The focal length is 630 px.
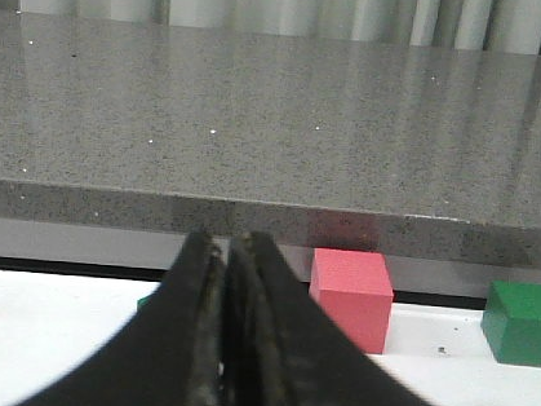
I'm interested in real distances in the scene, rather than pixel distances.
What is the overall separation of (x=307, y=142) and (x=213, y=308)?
61.1 cm

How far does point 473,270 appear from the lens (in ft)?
1.974

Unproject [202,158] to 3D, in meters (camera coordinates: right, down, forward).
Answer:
(-0.069, -0.045, 0.638)

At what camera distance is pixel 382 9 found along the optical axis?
1146 millimetres

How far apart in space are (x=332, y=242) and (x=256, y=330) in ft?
1.632

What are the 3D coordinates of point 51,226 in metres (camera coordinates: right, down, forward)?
(-0.205, 0.022, 0.587)

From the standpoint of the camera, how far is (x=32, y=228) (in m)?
0.589

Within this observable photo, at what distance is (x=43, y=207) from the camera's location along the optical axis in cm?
57.5

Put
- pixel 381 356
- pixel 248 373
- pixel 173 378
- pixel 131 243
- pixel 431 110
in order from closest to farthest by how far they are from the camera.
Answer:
pixel 173 378 → pixel 248 373 → pixel 381 356 → pixel 131 243 → pixel 431 110

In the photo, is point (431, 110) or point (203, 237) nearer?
point (203, 237)

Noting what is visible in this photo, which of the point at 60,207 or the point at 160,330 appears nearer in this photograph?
the point at 160,330

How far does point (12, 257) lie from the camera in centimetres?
60.7

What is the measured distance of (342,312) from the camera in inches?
20.95

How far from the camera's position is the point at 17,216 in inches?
22.85

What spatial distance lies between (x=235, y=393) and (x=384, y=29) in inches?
44.89

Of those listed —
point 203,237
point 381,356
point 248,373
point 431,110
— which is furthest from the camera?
point 431,110

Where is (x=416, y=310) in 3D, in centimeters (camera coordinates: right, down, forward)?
(13.5, 9.8, 61.3)

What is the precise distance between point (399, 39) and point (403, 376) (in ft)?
2.622

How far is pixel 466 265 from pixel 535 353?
89 mm

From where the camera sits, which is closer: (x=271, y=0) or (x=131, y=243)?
(x=131, y=243)

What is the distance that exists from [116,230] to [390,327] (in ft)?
0.861

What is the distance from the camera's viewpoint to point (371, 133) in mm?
743

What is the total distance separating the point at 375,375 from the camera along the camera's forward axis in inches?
3.00
